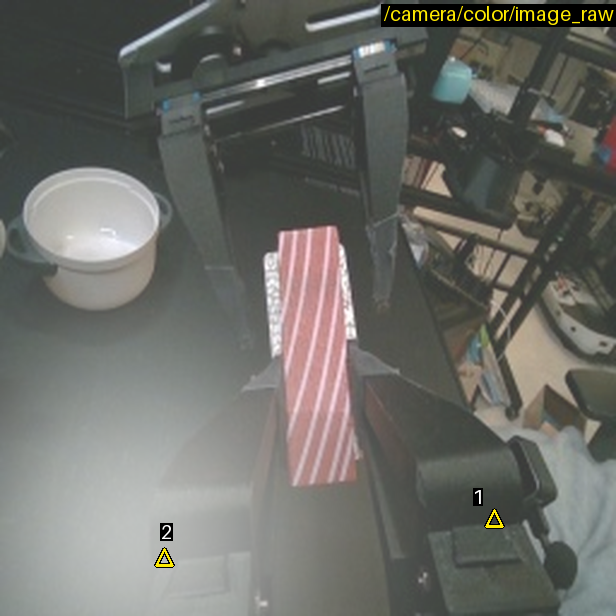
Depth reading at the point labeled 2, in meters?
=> 0.07
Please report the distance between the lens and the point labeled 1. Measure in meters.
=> 0.07
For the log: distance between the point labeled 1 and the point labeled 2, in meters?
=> 0.06
